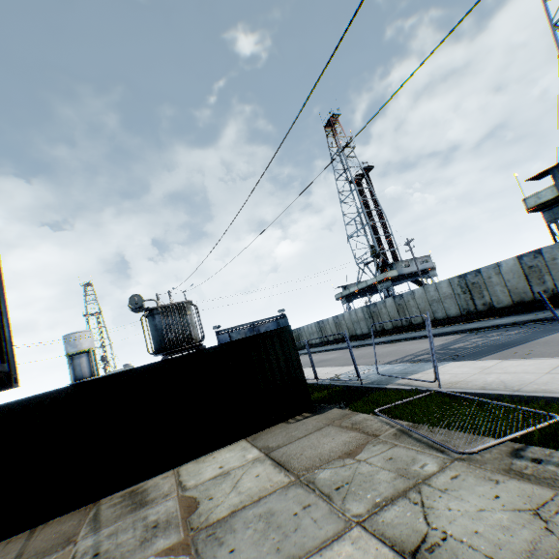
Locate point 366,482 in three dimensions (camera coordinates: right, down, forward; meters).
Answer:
(1.44, 3.36, 4.95)

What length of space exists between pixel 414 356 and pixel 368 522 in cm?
1334

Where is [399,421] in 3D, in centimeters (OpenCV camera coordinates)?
(286, 337, 713)

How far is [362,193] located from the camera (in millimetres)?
53468

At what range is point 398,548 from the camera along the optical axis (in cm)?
337

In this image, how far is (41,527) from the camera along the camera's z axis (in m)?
7.19

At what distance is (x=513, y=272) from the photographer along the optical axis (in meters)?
18.6

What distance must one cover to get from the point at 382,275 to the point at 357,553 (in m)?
39.7

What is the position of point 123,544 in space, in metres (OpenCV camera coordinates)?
(-2.71, 4.62, 5.32)

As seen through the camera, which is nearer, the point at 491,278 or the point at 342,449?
the point at 342,449

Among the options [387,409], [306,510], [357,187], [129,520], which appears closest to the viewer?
[306,510]

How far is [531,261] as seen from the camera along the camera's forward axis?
17.6 metres

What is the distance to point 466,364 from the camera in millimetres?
10462

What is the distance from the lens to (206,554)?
14.2 ft

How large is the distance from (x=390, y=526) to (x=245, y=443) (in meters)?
5.97

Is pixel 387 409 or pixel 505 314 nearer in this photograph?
pixel 387 409

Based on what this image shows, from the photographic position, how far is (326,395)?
1232 centimetres

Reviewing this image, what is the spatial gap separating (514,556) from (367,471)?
8.61ft

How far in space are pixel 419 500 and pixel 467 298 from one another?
20979 millimetres

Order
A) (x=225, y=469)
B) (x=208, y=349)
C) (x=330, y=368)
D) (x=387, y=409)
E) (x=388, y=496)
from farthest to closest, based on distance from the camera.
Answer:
(x=330, y=368)
(x=208, y=349)
(x=387, y=409)
(x=225, y=469)
(x=388, y=496)

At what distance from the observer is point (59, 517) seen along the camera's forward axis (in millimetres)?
7457

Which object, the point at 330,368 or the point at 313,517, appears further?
the point at 330,368

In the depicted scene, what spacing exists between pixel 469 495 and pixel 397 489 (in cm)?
98
